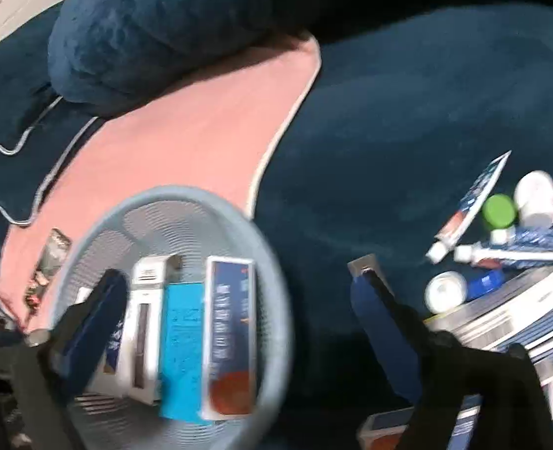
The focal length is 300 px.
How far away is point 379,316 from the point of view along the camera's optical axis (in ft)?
0.313

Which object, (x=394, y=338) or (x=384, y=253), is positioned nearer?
(x=394, y=338)

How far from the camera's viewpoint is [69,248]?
40.8 centimetres

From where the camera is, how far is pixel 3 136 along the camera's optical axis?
476 millimetres

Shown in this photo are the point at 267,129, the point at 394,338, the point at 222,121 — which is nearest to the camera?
the point at 394,338

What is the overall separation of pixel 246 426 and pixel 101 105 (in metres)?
0.630

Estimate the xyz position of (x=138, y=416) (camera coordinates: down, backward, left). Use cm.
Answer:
(19.8, -23.8, 12.9)

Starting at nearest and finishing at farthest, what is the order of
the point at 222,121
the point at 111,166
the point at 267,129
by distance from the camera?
the point at 267,129 → the point at 222,121 → the point at 111,166

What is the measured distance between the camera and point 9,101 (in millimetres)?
477

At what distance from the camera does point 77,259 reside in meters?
0.273

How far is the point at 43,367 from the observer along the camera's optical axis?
59 millimetres

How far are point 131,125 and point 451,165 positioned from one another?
535mm

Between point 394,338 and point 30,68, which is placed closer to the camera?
point 394,338

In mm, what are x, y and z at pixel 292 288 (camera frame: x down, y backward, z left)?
(54, -258, -14)

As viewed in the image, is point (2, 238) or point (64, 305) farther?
point (2, 238)

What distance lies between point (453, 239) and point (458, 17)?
0.359 meters

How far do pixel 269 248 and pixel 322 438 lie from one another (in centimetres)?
15.6

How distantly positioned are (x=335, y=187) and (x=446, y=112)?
15.2 centimetres

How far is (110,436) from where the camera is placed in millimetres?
201

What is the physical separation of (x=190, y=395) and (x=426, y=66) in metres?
0.433

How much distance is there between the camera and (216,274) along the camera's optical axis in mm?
233

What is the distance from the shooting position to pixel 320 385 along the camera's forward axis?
0.694 feet

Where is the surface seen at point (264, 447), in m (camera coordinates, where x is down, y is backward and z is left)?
(0.184, -0.201, 0.003)
